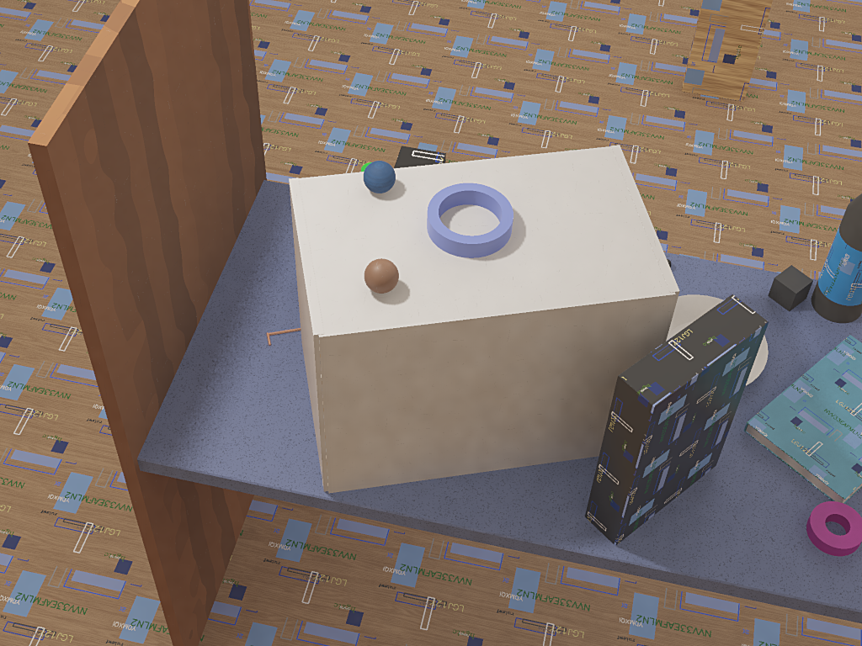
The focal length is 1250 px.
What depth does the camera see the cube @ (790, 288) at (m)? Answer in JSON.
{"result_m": 1.83}
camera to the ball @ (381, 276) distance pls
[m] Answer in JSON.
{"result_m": 1.40}
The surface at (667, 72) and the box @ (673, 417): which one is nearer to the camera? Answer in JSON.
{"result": "box @ (673, 417)"}
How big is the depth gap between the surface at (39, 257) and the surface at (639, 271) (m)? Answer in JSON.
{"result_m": 1.25}
